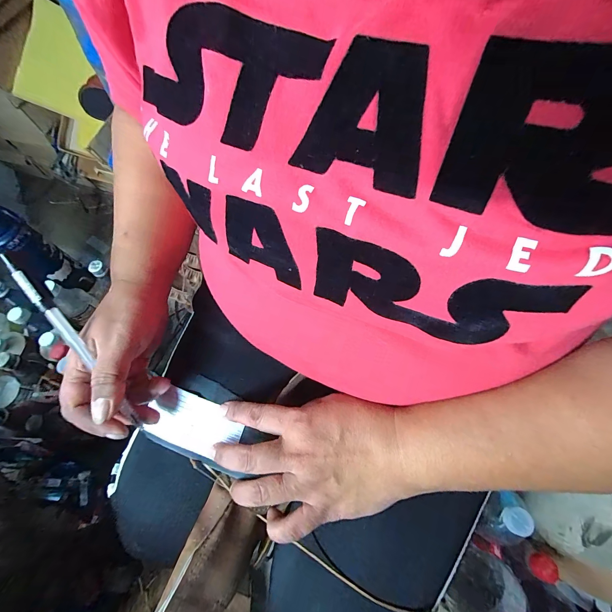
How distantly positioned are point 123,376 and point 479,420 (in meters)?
0.256

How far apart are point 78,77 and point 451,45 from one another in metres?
1.072

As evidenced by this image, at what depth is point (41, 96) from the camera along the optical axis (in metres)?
0.720

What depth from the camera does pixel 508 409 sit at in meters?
0.196

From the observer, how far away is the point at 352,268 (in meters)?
0.148

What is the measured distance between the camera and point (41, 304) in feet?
0.716

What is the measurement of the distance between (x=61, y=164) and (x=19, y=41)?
0.256 metres

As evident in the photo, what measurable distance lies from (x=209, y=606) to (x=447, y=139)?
346mm

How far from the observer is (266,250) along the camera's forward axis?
0.171m

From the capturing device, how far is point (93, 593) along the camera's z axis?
1.685ft

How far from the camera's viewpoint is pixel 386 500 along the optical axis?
0.216 m

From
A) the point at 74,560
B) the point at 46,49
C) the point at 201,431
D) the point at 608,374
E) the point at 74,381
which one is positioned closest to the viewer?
the point at 608,374

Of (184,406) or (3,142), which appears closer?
(184,406)

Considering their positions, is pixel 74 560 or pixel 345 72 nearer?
pixel 345 72

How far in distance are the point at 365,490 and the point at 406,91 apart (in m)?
0.235

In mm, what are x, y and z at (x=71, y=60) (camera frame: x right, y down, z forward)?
(-603, -630, 760)

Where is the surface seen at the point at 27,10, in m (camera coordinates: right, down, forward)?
(-0.633, -0.672, 0.671)

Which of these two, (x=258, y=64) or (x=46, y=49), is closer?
(x=258, y=64)

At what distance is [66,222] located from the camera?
3.002 feet

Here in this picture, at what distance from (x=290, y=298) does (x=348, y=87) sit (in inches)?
4.59

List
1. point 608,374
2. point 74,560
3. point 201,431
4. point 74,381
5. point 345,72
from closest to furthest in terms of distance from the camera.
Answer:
point 345,72 → point 608,374 → point 74,381 → point 201,431 → point 74,560

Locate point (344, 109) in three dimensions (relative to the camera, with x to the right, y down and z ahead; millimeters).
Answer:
(16, -81, 124)

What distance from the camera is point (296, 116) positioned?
13.1 centimetres
